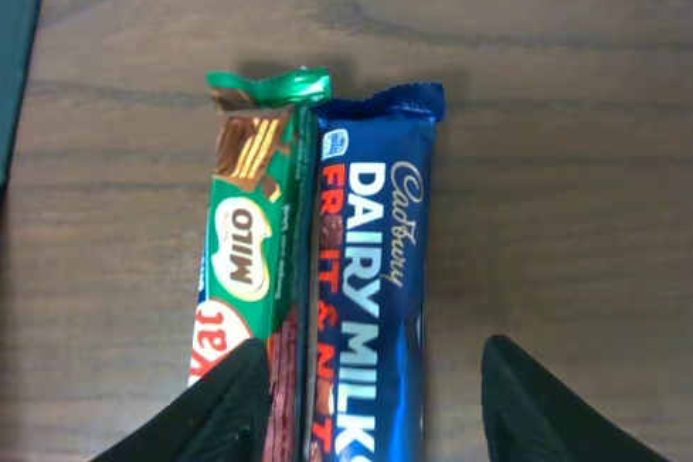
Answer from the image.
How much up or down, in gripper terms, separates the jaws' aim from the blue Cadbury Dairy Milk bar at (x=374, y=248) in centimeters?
1.2 up
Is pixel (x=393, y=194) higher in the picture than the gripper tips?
yes
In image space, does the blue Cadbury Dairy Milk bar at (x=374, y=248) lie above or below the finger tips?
above
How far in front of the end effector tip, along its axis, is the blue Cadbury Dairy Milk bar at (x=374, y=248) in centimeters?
3.1
